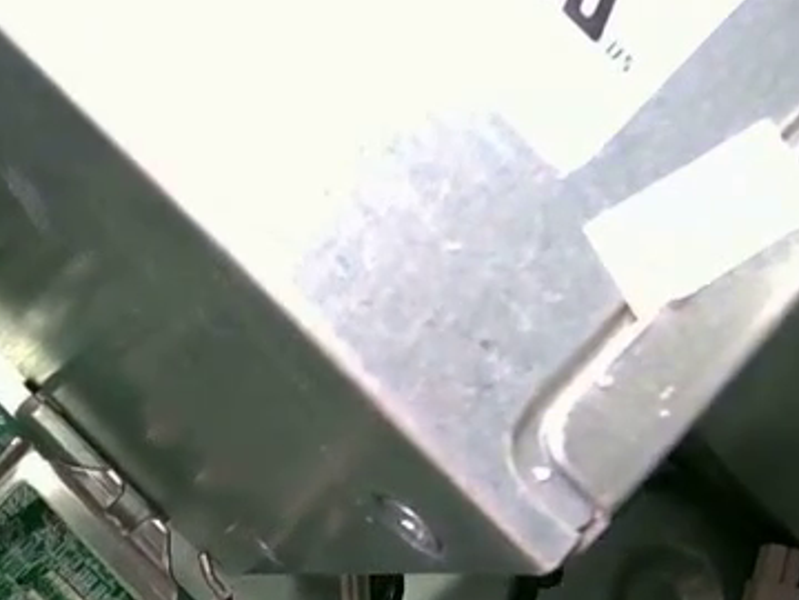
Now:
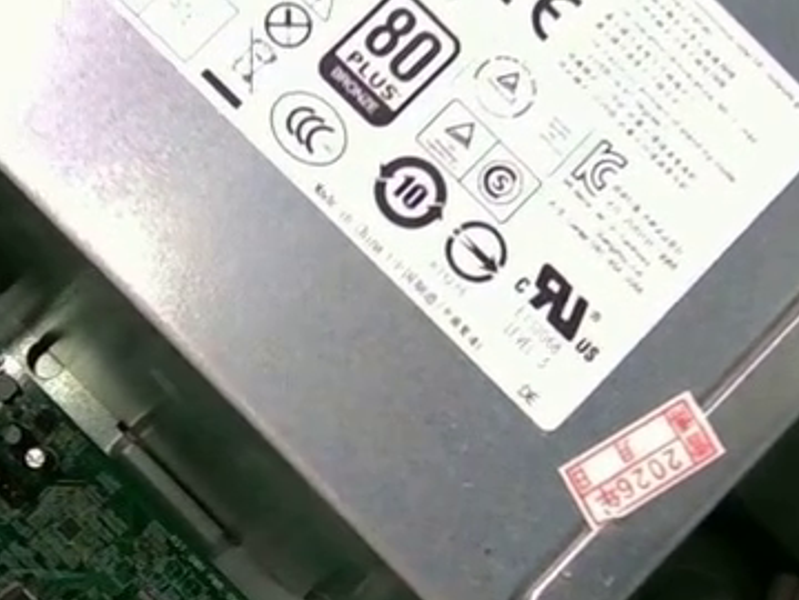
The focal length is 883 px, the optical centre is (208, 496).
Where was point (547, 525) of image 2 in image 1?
[572, 308]
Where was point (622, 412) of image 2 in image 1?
[674, 147]
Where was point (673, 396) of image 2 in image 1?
[746, 127]
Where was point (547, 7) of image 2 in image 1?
out of view
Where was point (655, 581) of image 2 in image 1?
[631, 558]
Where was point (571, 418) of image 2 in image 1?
[601, 154]
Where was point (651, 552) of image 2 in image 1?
[725, 351]
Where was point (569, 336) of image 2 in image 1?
[594, 36]
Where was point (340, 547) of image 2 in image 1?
[266, 391]
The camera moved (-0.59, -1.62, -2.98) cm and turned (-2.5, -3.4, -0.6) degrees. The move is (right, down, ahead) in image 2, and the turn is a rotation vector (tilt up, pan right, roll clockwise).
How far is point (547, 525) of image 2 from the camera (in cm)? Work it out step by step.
Match in image 1: (572, 308)
Lens distortion: small
Without the rotation = (572, 308) rotated by (2.5, 3.4, 0.6) degrees = (641, 266)
Parallax in y = 266 - 525 = -259 px
Pixels from centre = 266 - 496 = -230 px
Depth = (focal length * move down - pixels from centre * move ahead) / parallax = (883 * (-1.62) - (-230) * (-2.98)) / (-259) = (-1430.46 - 685.4) / (-259) = -2115.86 / (-259) = 8.2 cm
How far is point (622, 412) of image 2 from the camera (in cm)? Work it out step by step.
Match in image 1: (674, 147)
Lens distortion: small
Without the rotation = (674, 147) rotated by (2.5, 3.4, 0.6) degrees = (757, 94)
Parallax in y = 94 - 412 = -318 px
Pixels from centre = 94 - 496 = -402 px
Depth = (focal length * move down - pixels from centre * move ahead) / parallax = (883 * (-1.62) - (-402) * (-2.98)) / (-318) = (-1430.46 - 1197.96) / (-318) = -2628.42 / (-318) = 8.3 cm
